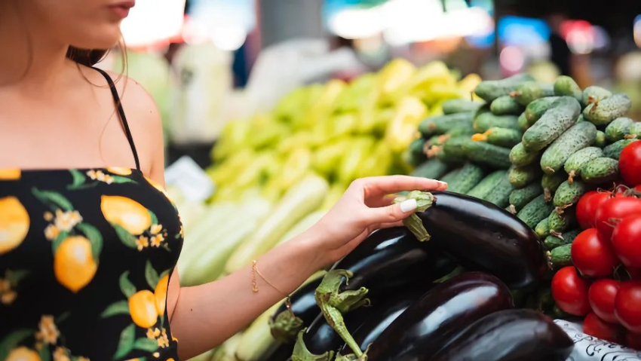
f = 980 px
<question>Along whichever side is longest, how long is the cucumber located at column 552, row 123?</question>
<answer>0.3 ft.</answer>
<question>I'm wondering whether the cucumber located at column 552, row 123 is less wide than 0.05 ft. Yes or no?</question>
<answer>No.</answer>
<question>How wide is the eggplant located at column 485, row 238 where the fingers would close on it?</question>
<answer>0.3 ft.</answer>
